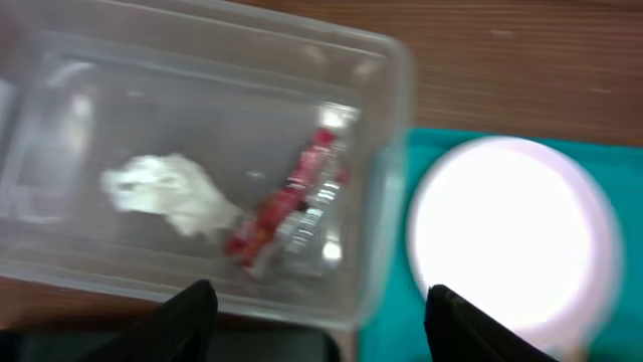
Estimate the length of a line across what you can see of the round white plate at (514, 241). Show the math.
Physical size ≈ 19.6 cm
Opposite edges: (417, 191), (616, 279)
Size in the image = √((616 − 417)² + (279 − 191)²) = 218 px
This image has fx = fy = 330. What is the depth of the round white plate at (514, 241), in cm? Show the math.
Depth = focal length × physical size / size in the image = 330 × 19.6 / 218 = 29.7 cm
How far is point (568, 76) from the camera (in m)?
0.337
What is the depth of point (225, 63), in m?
0.298
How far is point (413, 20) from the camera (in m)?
0.334
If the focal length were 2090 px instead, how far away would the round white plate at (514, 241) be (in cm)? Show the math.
Depth = focal length × physical size / size in the image = 2090 × 19.6 / 218 = 187.9 cm
